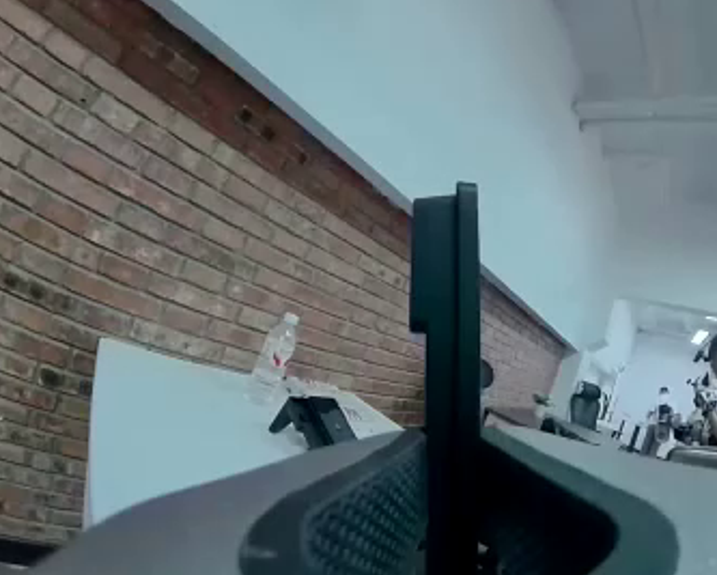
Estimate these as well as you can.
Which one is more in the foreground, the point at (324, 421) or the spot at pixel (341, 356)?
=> the point at (324, 421)
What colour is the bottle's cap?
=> White or clear
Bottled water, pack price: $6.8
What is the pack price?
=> The pack price is $6.8.
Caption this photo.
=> A gripper's view of a white table with a clear bottle beside a brick wall.
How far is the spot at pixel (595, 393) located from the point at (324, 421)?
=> approx. 3.39 m
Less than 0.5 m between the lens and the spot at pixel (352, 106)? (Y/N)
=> N
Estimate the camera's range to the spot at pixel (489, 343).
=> approx. 1.79 m
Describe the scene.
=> The tilted view shows a room with a brick wall below a pale painted wall. A clear plastic bottle and a black object sit on a white table, and a dark upright gripper part fills the middle foreground. An office-style chair and other cluttered items are visible in the background on the right.
